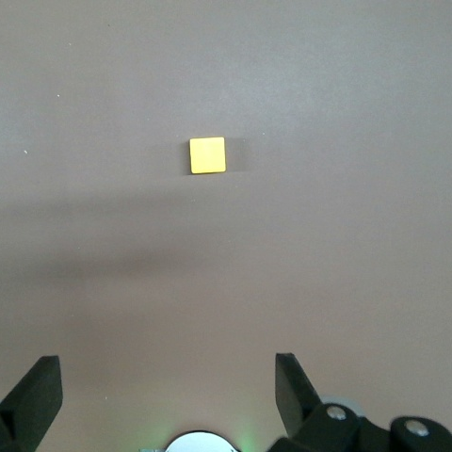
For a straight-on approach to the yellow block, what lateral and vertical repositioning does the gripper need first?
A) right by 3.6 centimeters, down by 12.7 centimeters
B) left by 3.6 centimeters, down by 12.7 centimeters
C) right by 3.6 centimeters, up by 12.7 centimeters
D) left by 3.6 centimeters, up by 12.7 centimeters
C
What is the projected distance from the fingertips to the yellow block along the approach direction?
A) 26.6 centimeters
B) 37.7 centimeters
B
